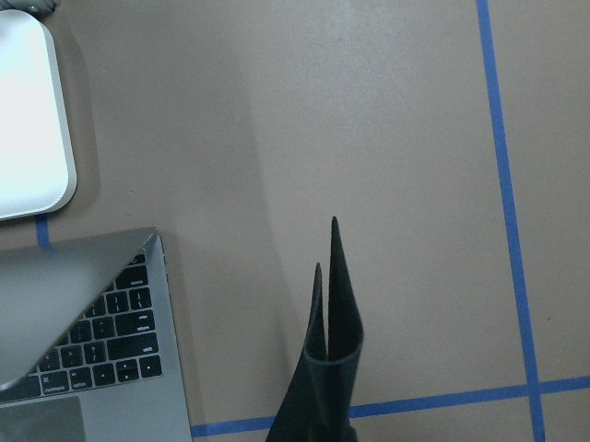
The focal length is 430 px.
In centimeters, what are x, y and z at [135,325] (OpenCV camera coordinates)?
(-13.1, 8.7, 34.9)

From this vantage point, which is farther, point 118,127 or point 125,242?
point 118,127

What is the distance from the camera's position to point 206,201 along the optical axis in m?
0.360

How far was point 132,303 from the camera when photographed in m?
0.349

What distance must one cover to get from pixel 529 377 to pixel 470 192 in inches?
6.39

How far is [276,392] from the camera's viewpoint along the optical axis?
35.4cm

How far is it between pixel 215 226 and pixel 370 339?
16.1cm

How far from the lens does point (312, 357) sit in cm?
10.0

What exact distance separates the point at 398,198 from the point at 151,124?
21.9 centimetres

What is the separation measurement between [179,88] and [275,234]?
14.9 cm

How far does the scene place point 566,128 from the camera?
0.364m

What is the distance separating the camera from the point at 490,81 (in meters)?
0.366

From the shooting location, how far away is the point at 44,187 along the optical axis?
0.340m

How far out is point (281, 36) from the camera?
1.200ft

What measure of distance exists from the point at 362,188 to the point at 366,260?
0.061 meters

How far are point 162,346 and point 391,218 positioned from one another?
0.217 meters

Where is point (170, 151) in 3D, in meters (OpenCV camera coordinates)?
(-0.106, -0.058, 0.361)

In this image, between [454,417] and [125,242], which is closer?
[125,242]

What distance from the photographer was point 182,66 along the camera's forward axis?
1.193 ft

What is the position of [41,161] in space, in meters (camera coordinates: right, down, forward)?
(-0.203, -0.046, 0.340)

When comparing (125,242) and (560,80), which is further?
(560,80)
